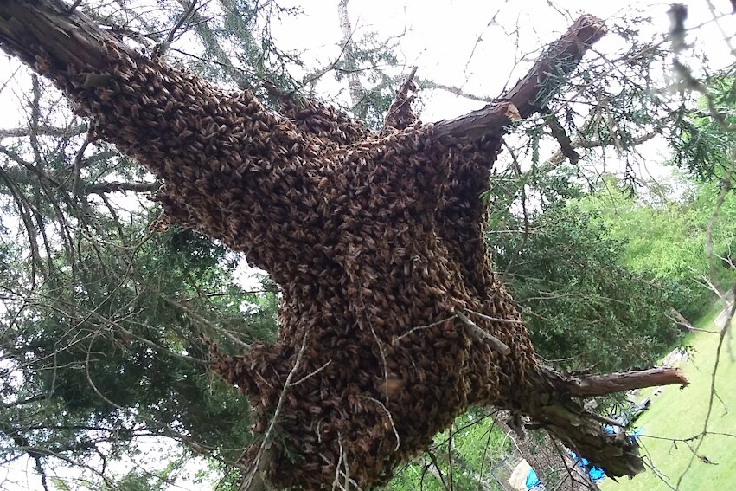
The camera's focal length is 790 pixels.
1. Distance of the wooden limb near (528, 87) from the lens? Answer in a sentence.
From the viewpoint of this photo, the wooden limb near (528, 87) is 24.6 inches away.
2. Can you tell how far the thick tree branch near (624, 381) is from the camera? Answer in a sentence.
The z-distance from the camera to the thick tree branch near (624, 381) is 28.1 inches.
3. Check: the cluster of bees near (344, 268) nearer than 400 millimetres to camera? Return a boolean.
false
